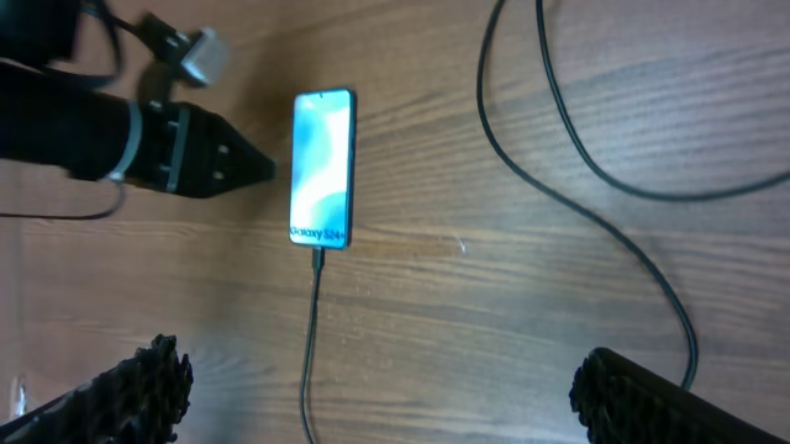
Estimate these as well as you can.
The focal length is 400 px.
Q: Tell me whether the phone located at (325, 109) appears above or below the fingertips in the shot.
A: Above
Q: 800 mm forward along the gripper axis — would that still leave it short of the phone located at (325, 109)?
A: No
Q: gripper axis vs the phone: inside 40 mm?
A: No
